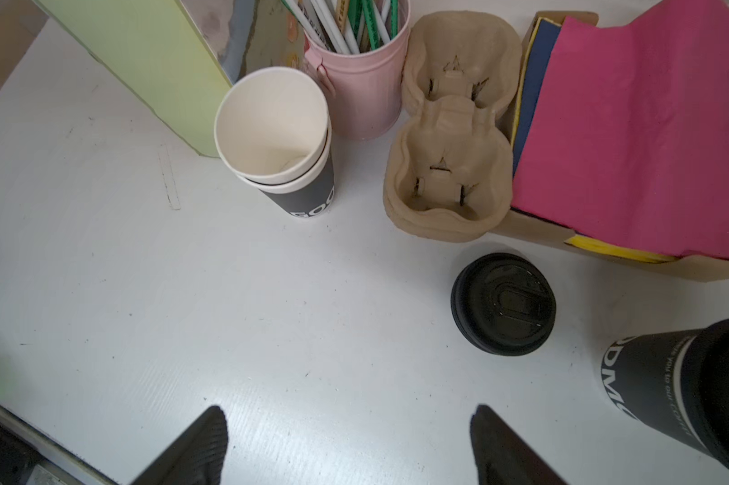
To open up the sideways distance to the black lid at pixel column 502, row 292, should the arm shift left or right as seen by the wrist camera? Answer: left
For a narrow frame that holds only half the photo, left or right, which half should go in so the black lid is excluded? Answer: left
